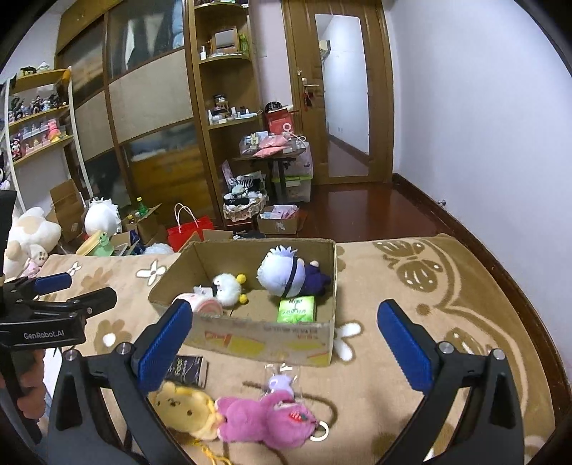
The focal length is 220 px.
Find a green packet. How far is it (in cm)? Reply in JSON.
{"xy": [299, 309], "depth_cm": 30.4}
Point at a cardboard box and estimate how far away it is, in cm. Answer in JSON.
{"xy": [253, 334], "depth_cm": 23.1}
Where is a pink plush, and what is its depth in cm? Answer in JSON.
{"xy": [271, 422], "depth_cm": 16.4}
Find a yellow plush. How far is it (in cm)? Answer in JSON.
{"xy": [187, 410], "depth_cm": 17.9}
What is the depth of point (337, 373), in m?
0.244
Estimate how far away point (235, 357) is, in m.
0.284
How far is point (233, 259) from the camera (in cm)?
36.2
